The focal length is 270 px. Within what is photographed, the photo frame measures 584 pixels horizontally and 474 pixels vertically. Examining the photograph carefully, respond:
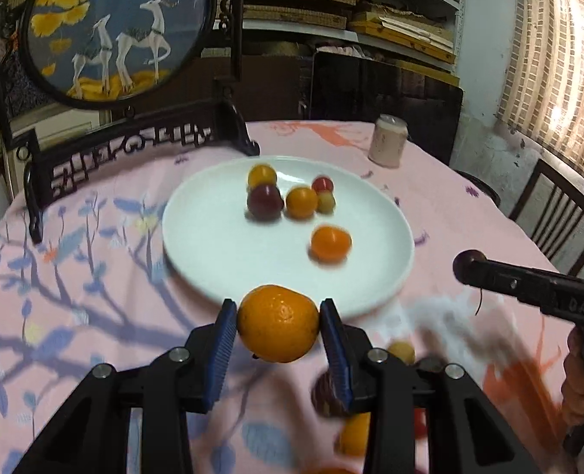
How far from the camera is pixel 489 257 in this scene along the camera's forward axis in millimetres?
293

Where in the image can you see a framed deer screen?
(113, 29)

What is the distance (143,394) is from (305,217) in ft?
0.86

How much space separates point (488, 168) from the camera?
1.23 metres

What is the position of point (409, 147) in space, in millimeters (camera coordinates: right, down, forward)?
(286, -215, 571)

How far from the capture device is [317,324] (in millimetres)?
116

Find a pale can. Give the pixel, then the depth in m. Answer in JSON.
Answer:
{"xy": [387, 140], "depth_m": 0.436}

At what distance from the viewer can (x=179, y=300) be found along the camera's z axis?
0.674ft

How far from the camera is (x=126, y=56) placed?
25.1 centimetres

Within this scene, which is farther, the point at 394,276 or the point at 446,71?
the point at 446,71

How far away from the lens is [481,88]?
1087 mm

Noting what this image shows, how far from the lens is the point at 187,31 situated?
293 millimetres

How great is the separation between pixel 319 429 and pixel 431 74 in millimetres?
1604

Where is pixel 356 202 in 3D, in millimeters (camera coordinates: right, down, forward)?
(83, -45, 331)

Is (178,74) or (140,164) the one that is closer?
(178,74)

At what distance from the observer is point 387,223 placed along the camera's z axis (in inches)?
11.57

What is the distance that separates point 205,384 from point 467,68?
1.88m

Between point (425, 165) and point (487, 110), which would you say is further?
point (487, 110)

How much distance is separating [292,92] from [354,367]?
1.20 meters

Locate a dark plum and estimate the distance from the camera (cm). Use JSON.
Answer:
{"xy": [264, 202], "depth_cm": 27.7}

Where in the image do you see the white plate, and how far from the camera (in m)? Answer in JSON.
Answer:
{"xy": [208, 240], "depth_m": 0.255}
